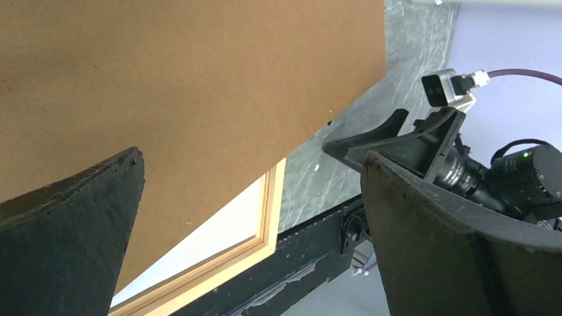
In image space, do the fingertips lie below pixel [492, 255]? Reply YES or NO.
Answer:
NO
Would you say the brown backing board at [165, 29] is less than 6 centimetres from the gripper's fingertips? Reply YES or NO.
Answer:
NO
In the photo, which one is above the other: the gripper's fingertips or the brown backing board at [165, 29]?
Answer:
the brown backing board at [165, 29]
